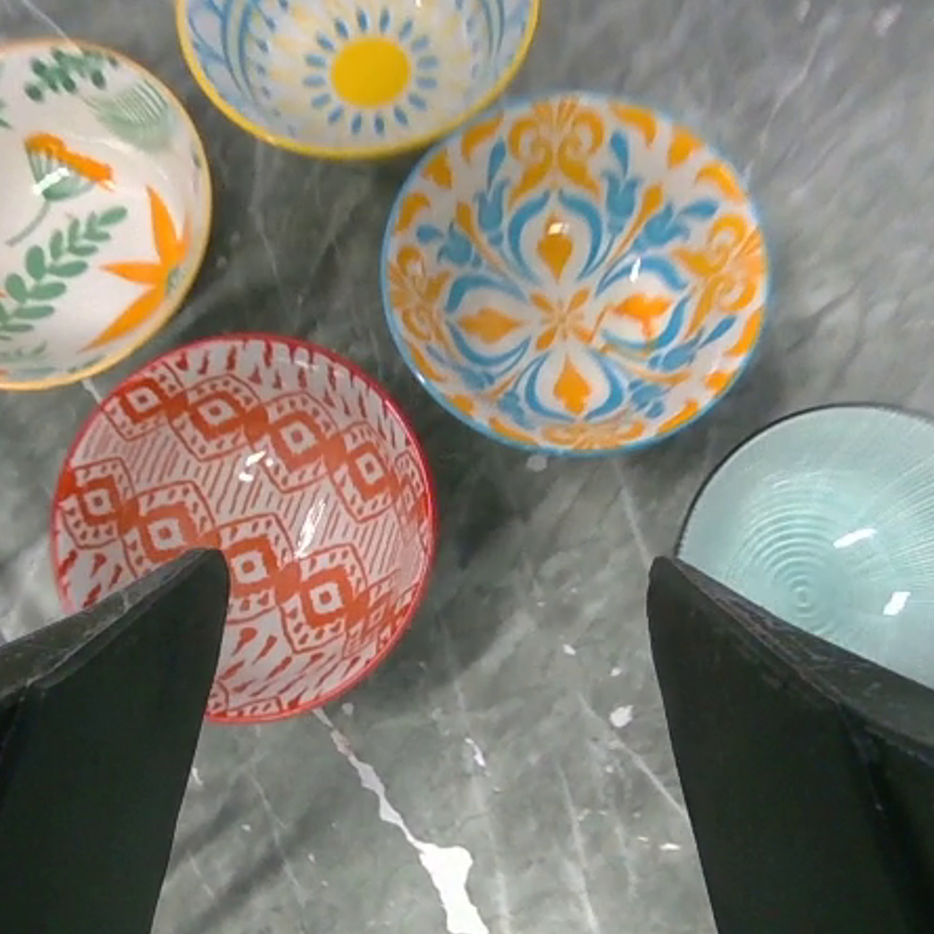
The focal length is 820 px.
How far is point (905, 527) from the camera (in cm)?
27.0
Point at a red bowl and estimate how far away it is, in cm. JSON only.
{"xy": [257, 446], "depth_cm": 29.2}
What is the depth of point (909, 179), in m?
0.32
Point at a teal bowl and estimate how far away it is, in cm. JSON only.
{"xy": [867, 523], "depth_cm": 27.7}
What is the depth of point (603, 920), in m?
0.28
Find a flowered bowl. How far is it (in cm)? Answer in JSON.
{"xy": [32, 215], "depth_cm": 31.3}
